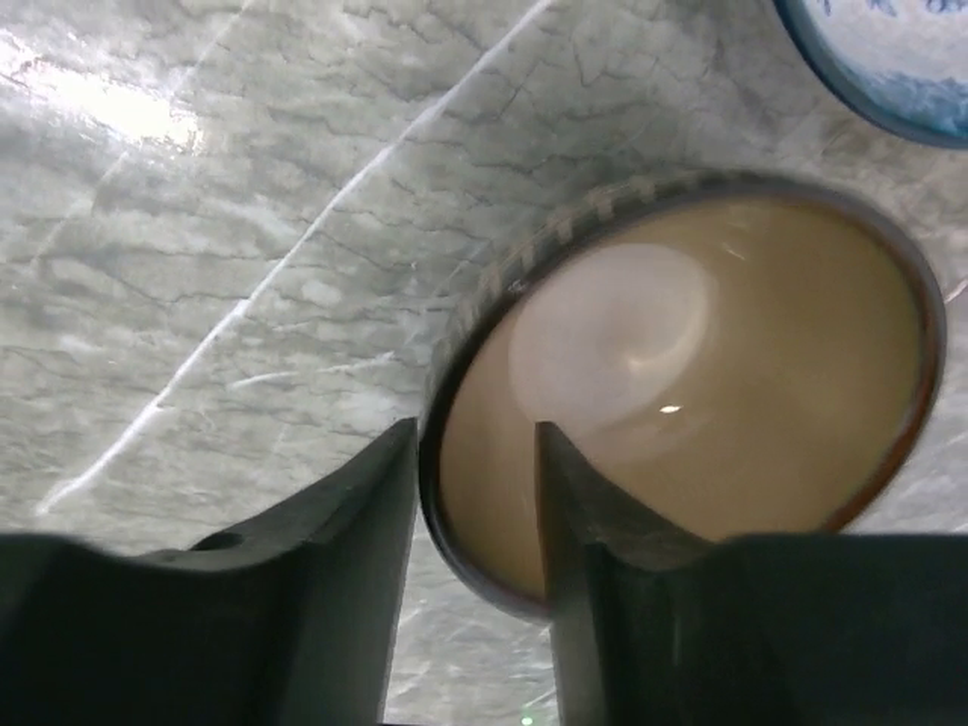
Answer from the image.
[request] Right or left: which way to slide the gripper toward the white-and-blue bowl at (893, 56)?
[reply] right
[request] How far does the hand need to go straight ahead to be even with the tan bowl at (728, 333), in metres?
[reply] 0.030
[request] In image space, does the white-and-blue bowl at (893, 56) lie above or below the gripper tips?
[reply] above
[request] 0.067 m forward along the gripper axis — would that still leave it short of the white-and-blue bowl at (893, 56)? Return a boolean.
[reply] false
